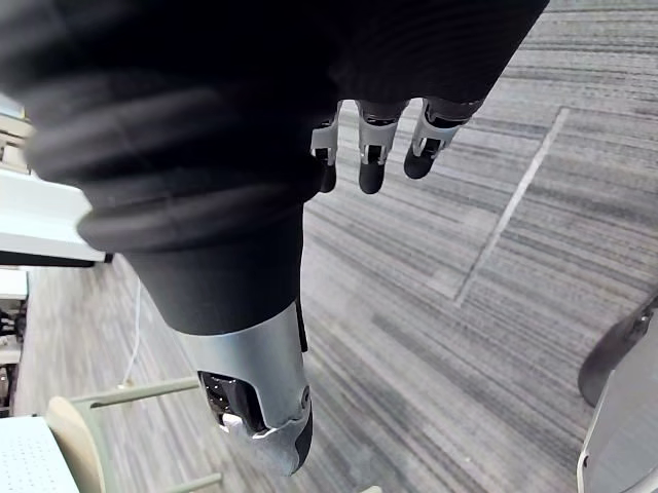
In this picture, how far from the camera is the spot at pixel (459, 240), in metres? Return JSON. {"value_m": 0.497}
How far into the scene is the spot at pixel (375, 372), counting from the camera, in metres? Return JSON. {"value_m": 0.577}
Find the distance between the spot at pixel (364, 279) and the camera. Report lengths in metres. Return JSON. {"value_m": 0.621}
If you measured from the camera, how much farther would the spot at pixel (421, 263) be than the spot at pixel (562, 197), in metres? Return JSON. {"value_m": 0.129}
